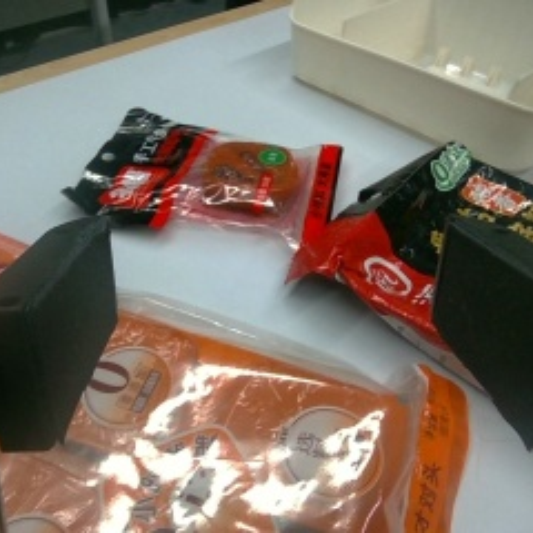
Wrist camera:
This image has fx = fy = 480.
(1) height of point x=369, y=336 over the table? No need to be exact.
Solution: 0 in
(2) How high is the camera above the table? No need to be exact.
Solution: 7 in
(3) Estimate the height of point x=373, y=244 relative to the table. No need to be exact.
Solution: 1 in
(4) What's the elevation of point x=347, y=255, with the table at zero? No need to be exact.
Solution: 1 in
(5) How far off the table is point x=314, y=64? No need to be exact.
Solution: 1 in
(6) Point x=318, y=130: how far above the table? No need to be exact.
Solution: 0 in
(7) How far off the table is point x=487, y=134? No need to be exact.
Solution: 1 in
